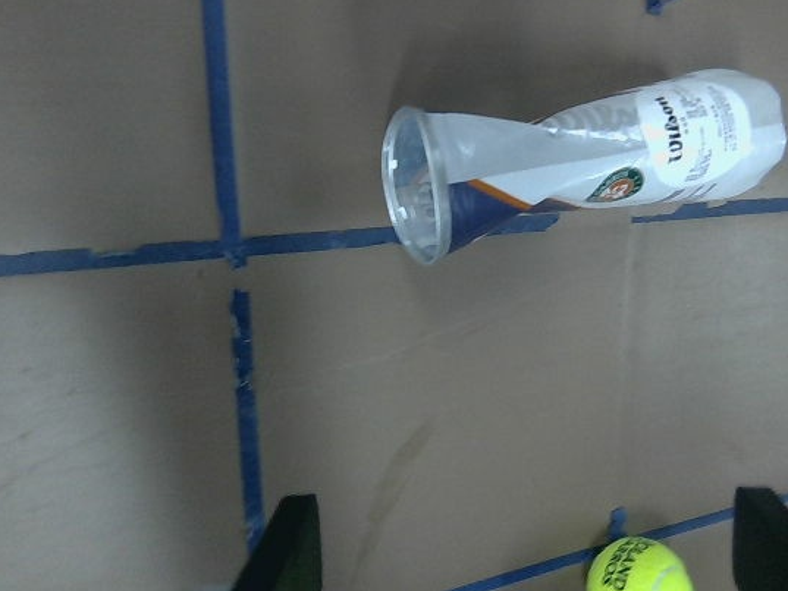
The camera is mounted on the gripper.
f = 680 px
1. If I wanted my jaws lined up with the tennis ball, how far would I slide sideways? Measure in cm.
right by 10
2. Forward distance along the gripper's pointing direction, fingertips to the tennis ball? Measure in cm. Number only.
25
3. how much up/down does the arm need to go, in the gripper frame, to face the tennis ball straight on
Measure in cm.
down by 17
